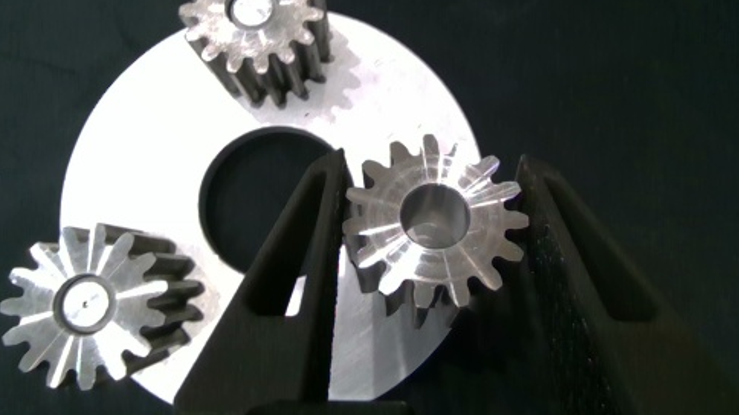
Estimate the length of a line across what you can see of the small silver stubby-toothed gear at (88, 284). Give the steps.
Real size ≈ 4.0 cm
Endpoints: (61, 233), (133, 370)
Size in the image = √((133 − 61)² + (370 − 233)²) = 155 px
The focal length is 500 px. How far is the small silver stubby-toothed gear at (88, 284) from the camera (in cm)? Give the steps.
Distance from the camera = focal length × real size ÷ size in the image = 500 × 4.0 ÷ 155 = 12.9 cm
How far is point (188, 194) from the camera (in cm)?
15.9
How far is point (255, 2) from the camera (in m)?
0.15
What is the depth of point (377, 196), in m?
0.11
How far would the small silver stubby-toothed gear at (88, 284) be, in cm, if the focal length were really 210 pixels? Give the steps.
Distance from the camera = focal length × real size ÷ size in the image = 210 × 4.0 ÷ 155 = 5.4 cm
